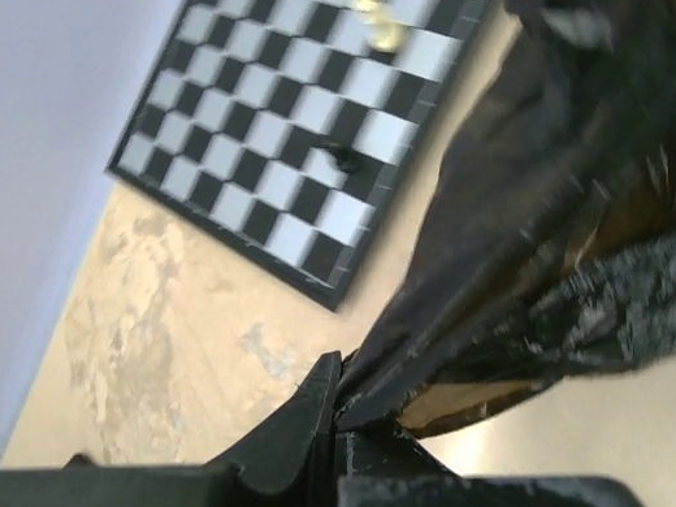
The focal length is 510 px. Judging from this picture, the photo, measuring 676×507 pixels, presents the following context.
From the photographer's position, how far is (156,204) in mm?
506

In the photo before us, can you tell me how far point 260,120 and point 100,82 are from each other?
217 millimetres

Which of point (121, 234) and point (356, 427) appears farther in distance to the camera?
point (121, 234)

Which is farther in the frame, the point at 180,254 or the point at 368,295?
the point at 180,254

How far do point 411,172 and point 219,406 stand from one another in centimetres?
26.6

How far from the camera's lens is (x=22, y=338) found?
1.930ft

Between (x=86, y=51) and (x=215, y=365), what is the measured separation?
1.140ft

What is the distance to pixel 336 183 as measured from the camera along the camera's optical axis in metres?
0.415

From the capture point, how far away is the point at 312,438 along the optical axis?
0.276ft

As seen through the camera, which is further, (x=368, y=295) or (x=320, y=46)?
(x=320, y=46)

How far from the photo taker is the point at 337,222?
0.408 meters

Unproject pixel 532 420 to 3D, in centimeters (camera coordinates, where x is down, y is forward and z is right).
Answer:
(11.4, 33.2, 13.3)

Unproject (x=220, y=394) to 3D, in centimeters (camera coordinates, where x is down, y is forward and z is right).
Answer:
(12.7, 45.6, -10.5)

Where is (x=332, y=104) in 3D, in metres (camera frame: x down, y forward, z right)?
(-0.123, 0.429, -0.004)

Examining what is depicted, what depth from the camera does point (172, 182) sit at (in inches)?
19.70

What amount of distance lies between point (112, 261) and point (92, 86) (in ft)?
0.610

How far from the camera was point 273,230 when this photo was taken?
43.5cm

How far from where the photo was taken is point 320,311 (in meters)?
0.424

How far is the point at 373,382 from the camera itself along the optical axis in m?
0.106

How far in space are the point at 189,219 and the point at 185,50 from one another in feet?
0.577

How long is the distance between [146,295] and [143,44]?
0.914 feet

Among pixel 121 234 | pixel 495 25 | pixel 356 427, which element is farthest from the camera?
pixel 121 234

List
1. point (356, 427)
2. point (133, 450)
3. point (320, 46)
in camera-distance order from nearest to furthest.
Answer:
1. point (356, 427)
2. point (320, 46)
3. point (133, 450)
